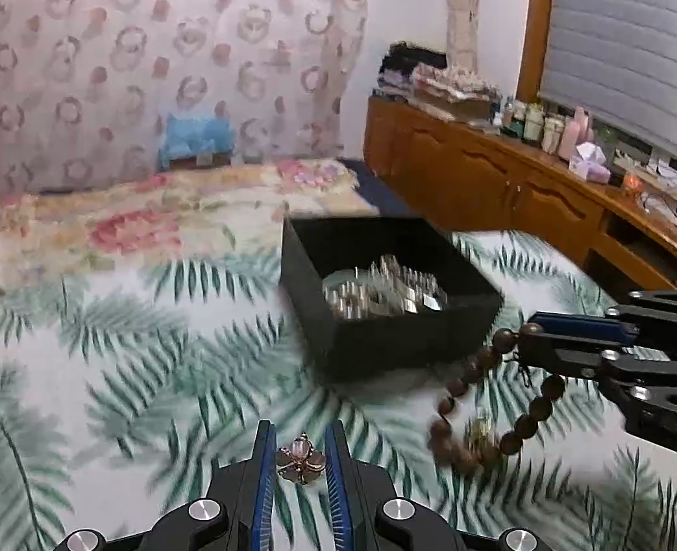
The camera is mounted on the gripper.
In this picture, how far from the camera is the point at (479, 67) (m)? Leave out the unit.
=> 1.910
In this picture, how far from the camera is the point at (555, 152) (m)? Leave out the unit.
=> 1.498
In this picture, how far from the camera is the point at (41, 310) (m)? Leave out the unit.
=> 0.267
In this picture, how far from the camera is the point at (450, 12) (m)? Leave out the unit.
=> 1.804
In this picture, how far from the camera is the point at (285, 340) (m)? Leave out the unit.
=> 0.279
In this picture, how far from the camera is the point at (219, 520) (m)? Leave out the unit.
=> 0.062
